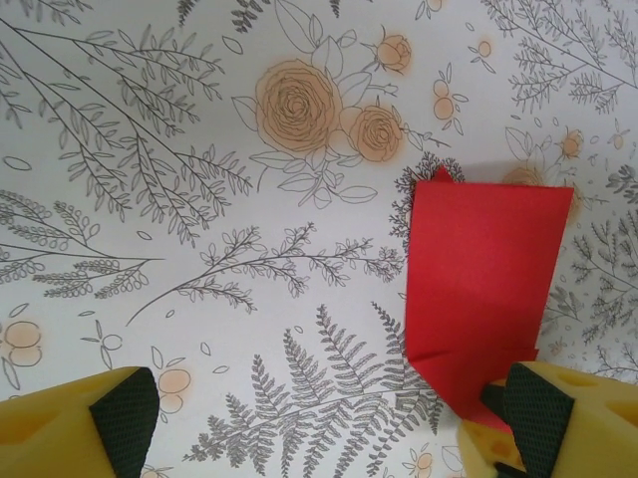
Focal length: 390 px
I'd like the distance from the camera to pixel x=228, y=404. Approximately 17.5cm.
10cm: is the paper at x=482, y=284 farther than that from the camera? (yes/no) yes
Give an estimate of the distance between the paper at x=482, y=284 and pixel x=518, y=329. roughly 4.6cm
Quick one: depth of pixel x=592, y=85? Somewhere near 24.5cm.
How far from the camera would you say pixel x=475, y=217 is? 21.3cm.
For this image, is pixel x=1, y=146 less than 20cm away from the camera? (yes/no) yes
